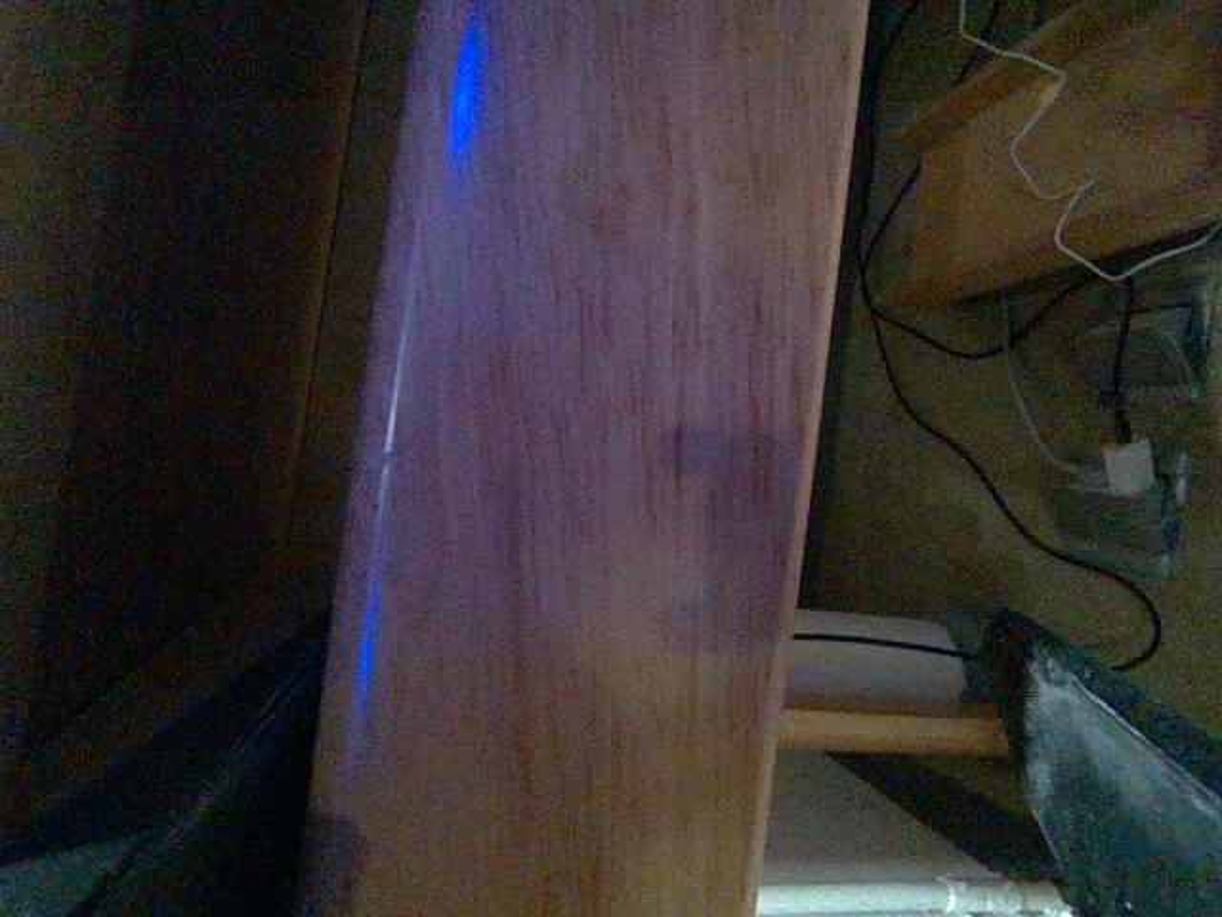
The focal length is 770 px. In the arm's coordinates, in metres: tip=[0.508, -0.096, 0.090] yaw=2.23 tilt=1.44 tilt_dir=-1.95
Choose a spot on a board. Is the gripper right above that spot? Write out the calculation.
Board: pixel (594, 480)
Going straight down, the gripper lands: right of the picture
Gap right in the picture ≈ 0.028 m (measured in the arm's xy plane; from this camera angle, the point appears left of the landing spot)
Gap up in the picture ≈ 0.005 m
Picture right, in the arm's axes = (cos(yaw), sin(yaw)) = (cos(2.23), sin(2.23)) = (-0.612, 0.790)
Picture up, in the arm's axes = (-sin(yaw), cos(yaw)) = (-0.790, -0.612)
Move = gap right × picture right + gap up × picture up = 0.028 × (-0.612, 0.790) + 0.005 × (-0.790, -0.612) = (-0.021, 0.019) m
New position = tip + move = (0.508, -0.096) + (-0.021, 0.019) = (0.487, -0.077) m
Length of the move = √((-0.021)² + 0.019²) = 0.028 m
Lined up (within 0.02 m)? 0.028 ≥ 0.02, so no
